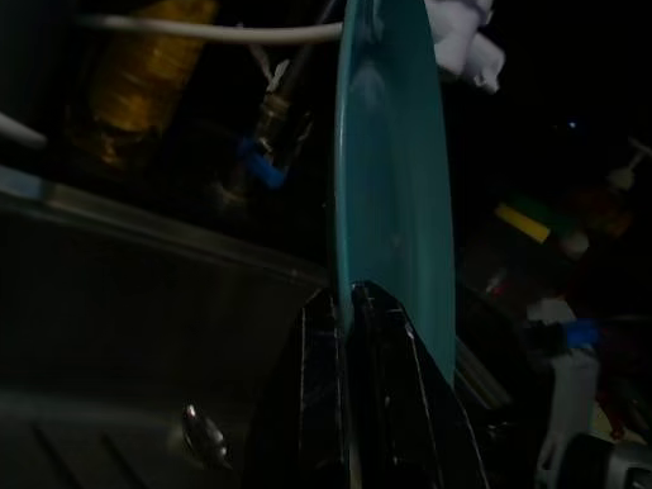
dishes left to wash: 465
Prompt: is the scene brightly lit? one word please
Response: no

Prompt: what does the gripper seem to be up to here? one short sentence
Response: it seems to be holding a dish over or near a sink.

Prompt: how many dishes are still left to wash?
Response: 465 dishes left

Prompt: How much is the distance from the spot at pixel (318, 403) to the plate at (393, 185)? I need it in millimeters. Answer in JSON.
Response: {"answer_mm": 160}

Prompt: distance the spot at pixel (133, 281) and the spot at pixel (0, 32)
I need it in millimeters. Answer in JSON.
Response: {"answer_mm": 196}

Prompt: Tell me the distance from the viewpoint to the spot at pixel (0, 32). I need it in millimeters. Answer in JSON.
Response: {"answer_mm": 297}

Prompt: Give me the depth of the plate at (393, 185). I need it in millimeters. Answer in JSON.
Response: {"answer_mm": 223}

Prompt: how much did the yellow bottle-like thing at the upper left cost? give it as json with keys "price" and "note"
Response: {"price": null, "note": "can't tell the price from a photo"}

